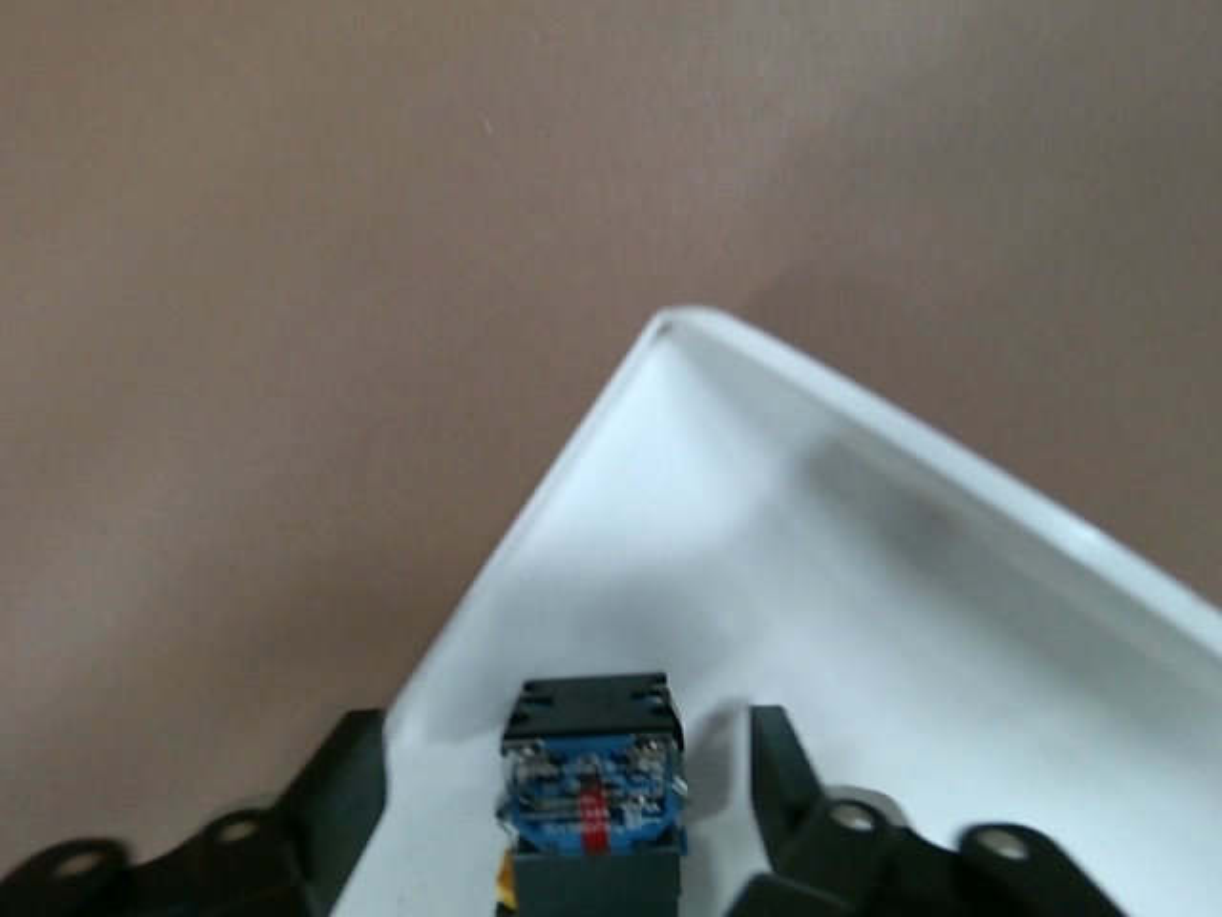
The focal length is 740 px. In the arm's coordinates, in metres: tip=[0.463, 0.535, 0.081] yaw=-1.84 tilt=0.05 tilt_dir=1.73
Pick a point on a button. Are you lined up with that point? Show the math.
Button: at (594, 784)
Going straight down, the gripper lands at: (567, 730)
Error right in the image ~ 0.006 m
Error up in the image ~ -0.004 m
Image right, in the arm's axes = (cos(yaw), sin(yaw)) = (cos(-1.84), sin(-1.84)) = (-0.266, -0.964)
Image up, in the arm's axes = (-sin(yaw), cos(yaw)) = (0.964, -0.266)
Move = error right * image right + error up * image up = 0.006 * (-0.266, -0.964) + (-0.004) * (0.964, -0.266) = (-0.005, -0.005) m
New position = tip + move = (0.463, 0.535) + (-0.005, -0.005) = (0.458, 0.530) m
Length of the move = sqrt((-0.005)**2 + (-0.005)**2) = 0.007 m
Lined up (within 0.02 m)? 0.007 < 0.02, so yes
